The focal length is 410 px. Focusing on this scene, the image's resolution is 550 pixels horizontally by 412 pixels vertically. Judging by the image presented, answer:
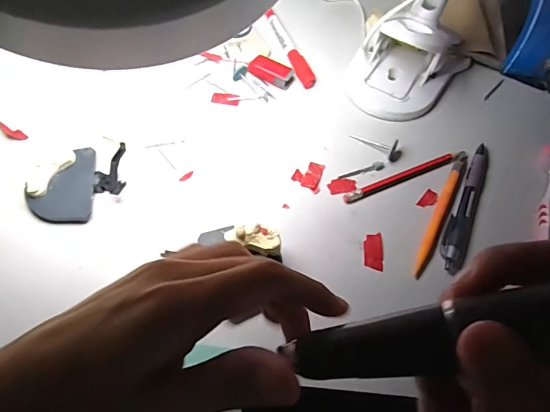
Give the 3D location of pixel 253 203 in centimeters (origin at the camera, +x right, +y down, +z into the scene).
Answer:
(-2.0, -0.2, 36.4)

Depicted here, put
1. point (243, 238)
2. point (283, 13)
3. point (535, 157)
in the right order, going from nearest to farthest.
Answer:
point (243, 238) < point (535, 157) < point (283, 13)

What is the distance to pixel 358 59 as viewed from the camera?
44.6 centimetres

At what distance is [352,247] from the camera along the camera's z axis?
1.150 feet

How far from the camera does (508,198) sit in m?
0.39

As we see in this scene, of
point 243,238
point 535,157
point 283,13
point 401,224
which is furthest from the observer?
point 283,13

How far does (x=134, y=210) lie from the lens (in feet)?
1.16

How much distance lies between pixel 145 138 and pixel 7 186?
12.6 cm

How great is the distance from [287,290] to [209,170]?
0.21 meters

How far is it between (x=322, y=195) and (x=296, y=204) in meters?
0.03

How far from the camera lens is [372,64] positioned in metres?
0.44

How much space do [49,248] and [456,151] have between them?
1.253 feet

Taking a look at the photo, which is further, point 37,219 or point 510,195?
point 510,195

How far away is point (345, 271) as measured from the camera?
0.34 m

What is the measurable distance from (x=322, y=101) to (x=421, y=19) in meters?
0.12

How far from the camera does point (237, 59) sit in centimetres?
44.2

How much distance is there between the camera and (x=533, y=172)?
0.40m

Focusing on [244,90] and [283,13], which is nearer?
[244,90]

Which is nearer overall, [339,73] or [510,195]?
[510,195]

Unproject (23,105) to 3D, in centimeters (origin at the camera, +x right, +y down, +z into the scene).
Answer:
(-24.6, -9.9, 38.4)

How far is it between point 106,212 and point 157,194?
0.05 m

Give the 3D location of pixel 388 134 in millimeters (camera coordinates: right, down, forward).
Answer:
(110, -69, 405)

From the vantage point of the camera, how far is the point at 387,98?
0.42 m
